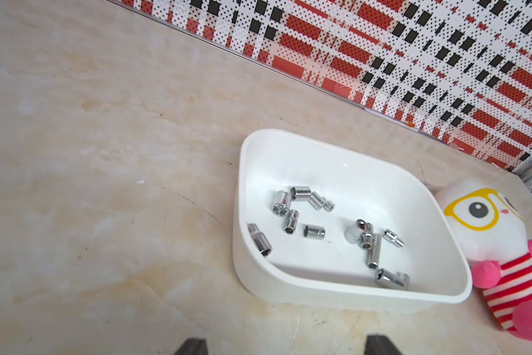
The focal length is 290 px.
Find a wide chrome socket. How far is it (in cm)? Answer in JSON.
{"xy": [389, 280], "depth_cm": 31.1}
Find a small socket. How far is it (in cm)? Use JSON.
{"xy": [282, 197], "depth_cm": 31.6}
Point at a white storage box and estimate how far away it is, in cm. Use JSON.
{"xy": [270, 172], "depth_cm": 33.6}
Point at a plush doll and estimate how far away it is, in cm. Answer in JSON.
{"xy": [527, 301], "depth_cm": 32.1}
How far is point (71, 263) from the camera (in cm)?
21.5
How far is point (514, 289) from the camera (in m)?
0.330
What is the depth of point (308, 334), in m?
0.256
